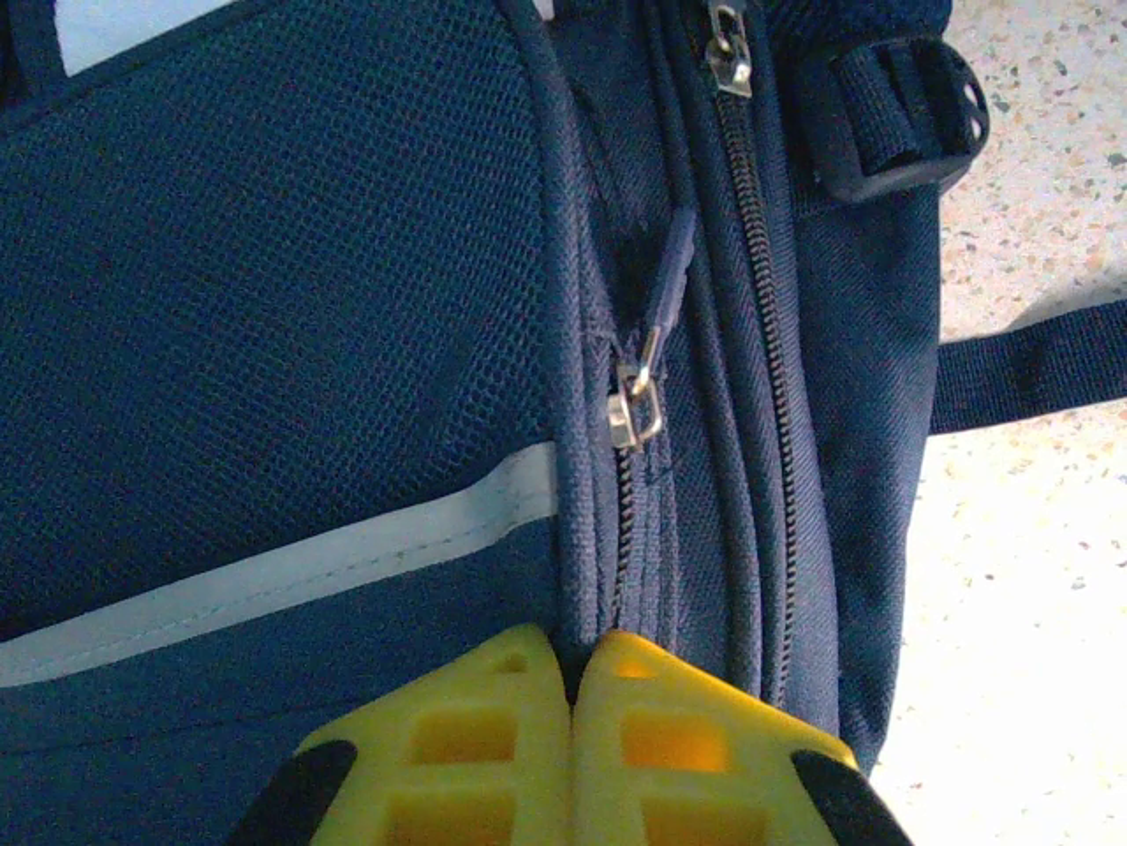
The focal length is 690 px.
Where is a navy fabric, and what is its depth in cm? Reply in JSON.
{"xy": [1062, 362], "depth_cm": 17.7}
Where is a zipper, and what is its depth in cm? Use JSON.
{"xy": [636, 415], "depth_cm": 10.7}
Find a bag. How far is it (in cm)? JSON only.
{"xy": [370, 392], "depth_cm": 11.7}
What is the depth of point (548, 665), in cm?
7.9
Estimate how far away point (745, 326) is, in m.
0.131
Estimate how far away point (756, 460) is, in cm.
12.9
